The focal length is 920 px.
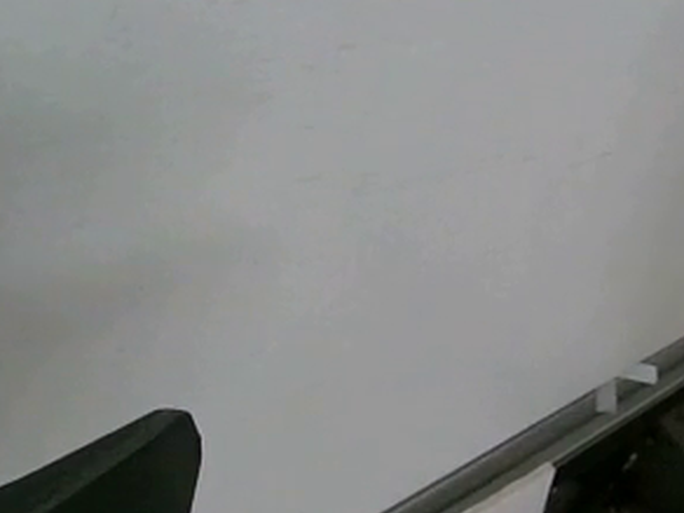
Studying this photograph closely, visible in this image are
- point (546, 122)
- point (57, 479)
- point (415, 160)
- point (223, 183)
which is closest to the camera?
point (57, 479)

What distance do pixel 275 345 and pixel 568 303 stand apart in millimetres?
186

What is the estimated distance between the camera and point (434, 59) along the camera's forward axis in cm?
31.3

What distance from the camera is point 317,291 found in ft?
1.066

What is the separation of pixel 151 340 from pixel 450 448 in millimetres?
197

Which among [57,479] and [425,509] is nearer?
[57,479]

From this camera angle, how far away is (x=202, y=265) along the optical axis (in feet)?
0.936

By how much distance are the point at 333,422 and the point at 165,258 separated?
0.391 feet

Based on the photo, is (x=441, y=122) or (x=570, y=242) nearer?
(x=441, y=122)

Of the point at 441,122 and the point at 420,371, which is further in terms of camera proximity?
the point at 420,371

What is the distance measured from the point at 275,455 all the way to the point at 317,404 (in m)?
0.025

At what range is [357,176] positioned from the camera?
1.025 feet

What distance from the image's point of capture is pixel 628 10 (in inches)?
14.79

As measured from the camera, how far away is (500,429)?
461 mm

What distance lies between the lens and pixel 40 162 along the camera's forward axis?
9.39 inches

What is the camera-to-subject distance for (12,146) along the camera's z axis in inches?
9.15

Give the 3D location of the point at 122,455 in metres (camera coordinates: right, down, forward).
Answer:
(-0.029, 0.027, 0.125)

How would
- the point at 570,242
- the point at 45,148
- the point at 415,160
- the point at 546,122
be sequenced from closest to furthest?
the point at 45,148
the point at 415,160
the point at 546,122
the point at 570,242

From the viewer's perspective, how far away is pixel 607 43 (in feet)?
1.232

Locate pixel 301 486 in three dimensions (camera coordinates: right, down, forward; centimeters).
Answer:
(-1.6, 9.2, 36.8)

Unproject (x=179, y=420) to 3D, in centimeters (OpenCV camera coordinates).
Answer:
(-2.5, 2.6, 14.8)

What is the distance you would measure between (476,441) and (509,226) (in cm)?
12.3

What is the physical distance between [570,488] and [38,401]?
1.188 ft
